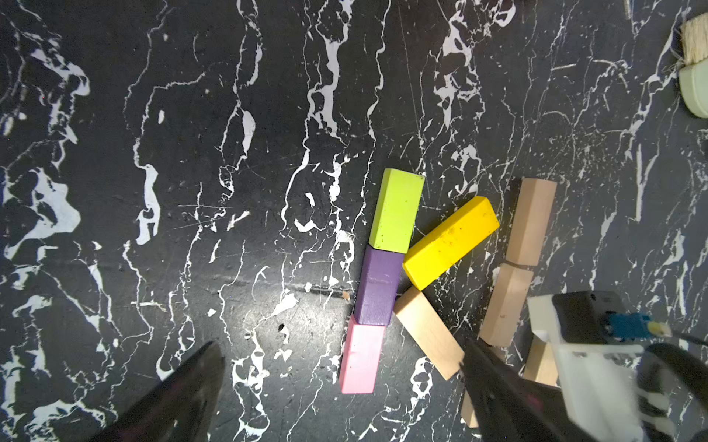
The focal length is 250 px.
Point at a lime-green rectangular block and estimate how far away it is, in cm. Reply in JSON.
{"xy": [402, 185], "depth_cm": 19.3}
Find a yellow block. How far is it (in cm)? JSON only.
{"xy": [470, 224], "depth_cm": 21.2}
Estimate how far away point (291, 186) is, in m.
0.190
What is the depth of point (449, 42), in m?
0.199
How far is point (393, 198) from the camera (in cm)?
19.3
